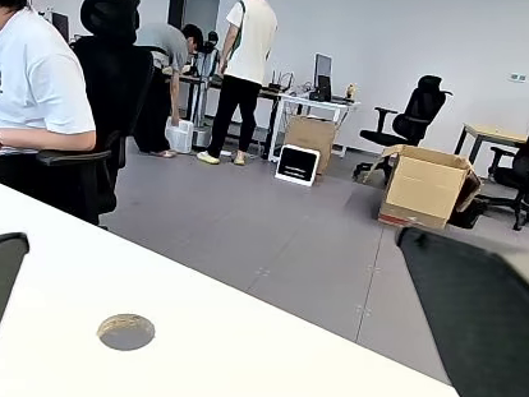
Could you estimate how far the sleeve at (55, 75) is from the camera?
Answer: 100.8 centimeters
